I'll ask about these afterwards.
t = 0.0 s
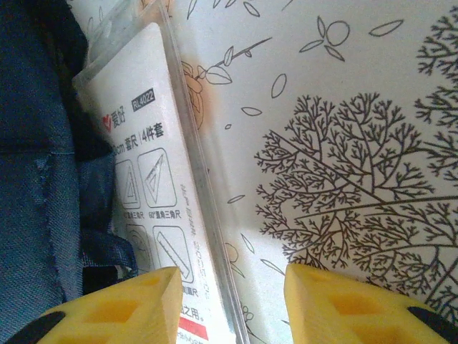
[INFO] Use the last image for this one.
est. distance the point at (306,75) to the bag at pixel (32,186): 119 millimetres
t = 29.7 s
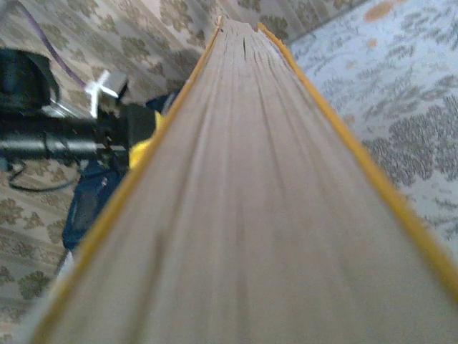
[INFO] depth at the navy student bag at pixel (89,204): 527 millimetres
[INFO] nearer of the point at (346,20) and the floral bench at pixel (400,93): the floral bench at pixel (400,93)
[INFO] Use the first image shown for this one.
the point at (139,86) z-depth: 124 millimetres
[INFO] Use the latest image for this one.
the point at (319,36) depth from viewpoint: 477 millimetres
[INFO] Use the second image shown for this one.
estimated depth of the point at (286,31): 548 millimetres
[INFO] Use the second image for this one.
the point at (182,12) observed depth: 547 millimetres
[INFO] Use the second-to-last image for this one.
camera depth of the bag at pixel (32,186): 119 millimetres
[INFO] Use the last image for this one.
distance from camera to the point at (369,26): 412 millimetres
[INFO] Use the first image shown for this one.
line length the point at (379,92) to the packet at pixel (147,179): 104 millimetres
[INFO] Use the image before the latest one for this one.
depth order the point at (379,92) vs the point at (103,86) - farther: the point at (103,86)
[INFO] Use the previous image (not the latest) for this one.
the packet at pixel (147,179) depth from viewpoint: 134 millimetres
